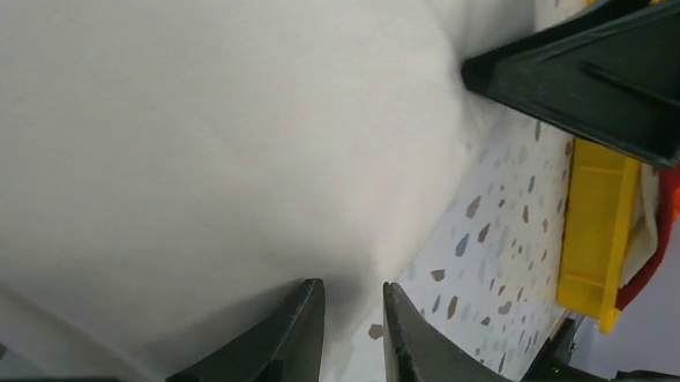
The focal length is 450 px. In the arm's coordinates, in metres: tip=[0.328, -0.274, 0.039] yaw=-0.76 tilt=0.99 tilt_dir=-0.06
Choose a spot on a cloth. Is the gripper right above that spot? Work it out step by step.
Cloth: pixel (243, 119)
Going straight down, the gripper lands at: (318, 277)
Gap right in the picture ≈ -0.029 m
Gap up in the picture ≈ 0.057 m
Picture right, in the arm's axes = (cos(yaw), sin(yaw)) = (cos(-0.76), sin(-0.76)) = (0.725, -0.689)
Picture up, in the arm's axes = (-sin(yaw), cos(yaw)) = (0.689, 0.725)
Move = gap right × picture right + gap up × picture up = -0.029 × (0.725, -0.689) + 0.057 × (0.689, 0.725) = (0.018, 0.061) m
Target = tip + move = (0.328, -0.274) + (0.018, 0.061) = (0.346, -0.213) m
Length of the move = √(0.018² + 0.061²) = 0.064 m
Lined up (within 0.02 m)? 0.064 ≥ 0.02, so no
